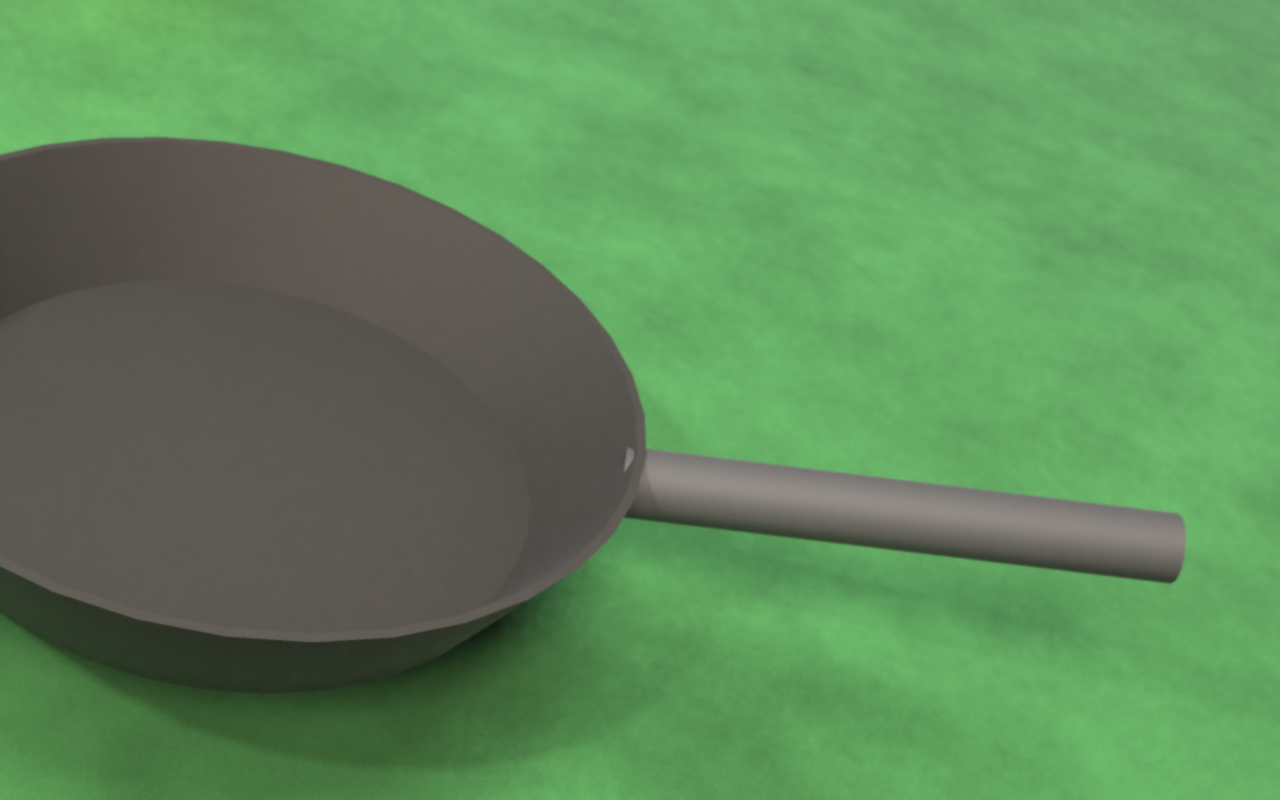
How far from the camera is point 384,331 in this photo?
0.602 m

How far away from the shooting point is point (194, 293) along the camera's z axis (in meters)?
0.587

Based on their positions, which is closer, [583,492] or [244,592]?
[244,592]

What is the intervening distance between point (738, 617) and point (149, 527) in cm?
18.3

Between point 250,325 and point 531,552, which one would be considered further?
point 250,325

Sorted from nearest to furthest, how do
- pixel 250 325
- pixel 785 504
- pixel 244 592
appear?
pixel 244 592, pixel 785 504, pixel 250 325

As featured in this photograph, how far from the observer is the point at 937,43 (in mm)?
1009

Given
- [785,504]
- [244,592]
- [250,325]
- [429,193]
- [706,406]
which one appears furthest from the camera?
[429,193]

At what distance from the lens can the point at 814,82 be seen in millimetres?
907

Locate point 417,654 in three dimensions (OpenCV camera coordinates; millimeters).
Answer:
(-60, 69, 458)

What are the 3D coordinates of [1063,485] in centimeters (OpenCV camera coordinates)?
(16.5, 3.3, 66.0)

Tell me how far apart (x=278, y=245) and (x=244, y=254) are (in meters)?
0.012

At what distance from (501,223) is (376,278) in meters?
0.102

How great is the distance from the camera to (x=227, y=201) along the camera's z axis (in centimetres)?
59.3

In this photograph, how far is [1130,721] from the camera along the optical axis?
55.7 cm

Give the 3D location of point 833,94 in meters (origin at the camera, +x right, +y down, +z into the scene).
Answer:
(0.103, -0.162, 0.901)

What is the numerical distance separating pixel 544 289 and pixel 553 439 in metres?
0.057

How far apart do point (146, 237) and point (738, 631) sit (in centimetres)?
24.3

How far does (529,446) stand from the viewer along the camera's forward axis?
22.26 inches

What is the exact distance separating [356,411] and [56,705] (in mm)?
157

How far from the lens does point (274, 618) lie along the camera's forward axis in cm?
47.6

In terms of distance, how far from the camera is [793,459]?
62.0 cm
